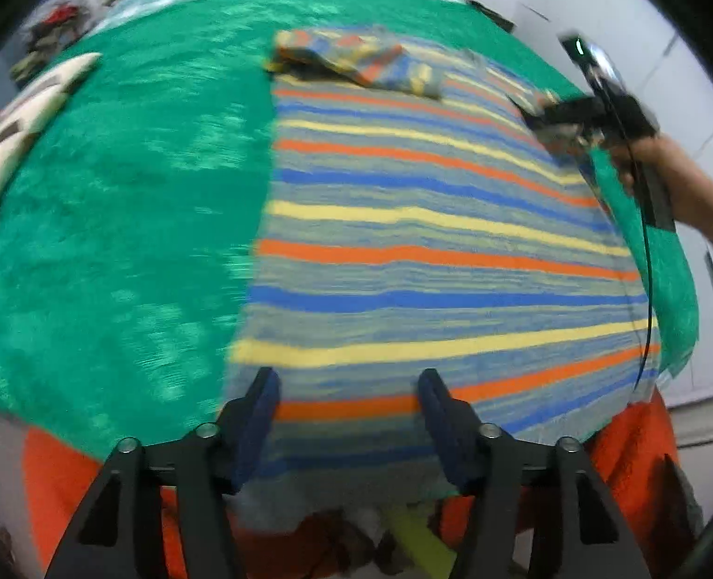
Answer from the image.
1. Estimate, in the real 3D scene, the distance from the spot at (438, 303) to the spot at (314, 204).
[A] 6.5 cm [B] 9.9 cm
B
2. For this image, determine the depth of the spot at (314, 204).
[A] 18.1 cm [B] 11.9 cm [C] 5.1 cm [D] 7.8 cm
A
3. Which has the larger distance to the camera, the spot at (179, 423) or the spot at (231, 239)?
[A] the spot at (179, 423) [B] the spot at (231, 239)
B
